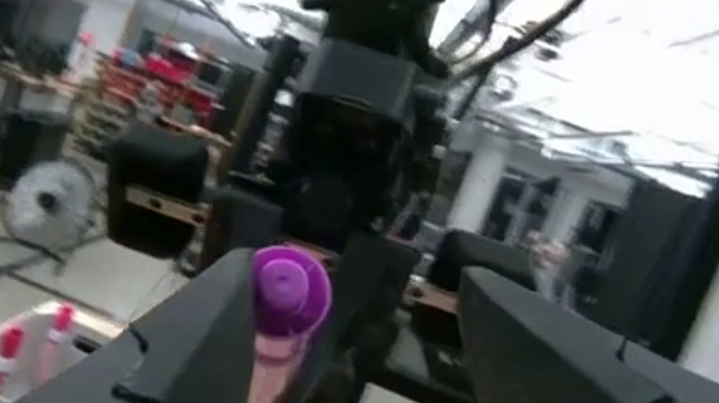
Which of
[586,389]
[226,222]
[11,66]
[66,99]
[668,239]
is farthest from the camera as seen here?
[66,99]

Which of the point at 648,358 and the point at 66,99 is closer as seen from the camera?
the point at 648,358

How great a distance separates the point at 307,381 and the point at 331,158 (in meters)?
0.095

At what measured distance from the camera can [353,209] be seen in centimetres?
25.6

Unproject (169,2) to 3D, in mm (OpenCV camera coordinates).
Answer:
(-1574, -1645, 4741)

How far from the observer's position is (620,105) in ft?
15.194

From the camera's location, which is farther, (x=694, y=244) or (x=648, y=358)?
(x=694, y=244)

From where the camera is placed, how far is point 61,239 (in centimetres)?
320.8

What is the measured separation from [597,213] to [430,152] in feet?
15.819

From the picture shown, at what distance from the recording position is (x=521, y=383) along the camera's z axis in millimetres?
86

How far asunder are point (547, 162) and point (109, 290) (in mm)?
3305

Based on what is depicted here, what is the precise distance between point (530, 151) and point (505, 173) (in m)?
0.255

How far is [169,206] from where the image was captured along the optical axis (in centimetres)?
24.9

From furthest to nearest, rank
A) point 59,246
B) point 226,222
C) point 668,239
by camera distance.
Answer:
1. point 668,239
2. point 59,246
3. point 226,222

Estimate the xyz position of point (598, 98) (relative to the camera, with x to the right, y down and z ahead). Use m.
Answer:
(1.794, -0.786, 4.651)

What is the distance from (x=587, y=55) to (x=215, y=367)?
4.988m

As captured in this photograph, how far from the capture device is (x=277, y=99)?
111.2 centimetres

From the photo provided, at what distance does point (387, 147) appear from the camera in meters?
0.242

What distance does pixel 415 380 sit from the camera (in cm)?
103.3

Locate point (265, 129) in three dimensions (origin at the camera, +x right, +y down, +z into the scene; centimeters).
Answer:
(-18.0, -13.6, 110.6)

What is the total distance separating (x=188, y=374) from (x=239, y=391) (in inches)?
1.22

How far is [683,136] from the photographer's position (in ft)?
15.000
